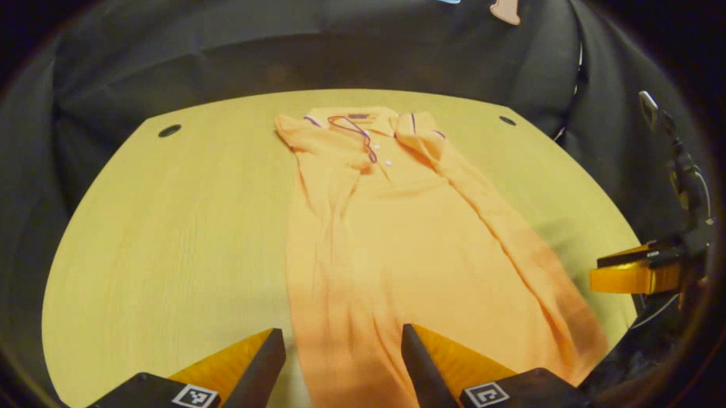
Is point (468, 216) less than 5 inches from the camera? No
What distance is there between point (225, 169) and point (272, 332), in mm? Just about 284 millimetres.
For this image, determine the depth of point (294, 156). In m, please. 0.352 metres from the camera.
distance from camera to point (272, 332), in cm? Its depth is about 12.4 centimetres.
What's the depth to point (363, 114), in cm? It's roughly 47.2 centimetres from the lens.
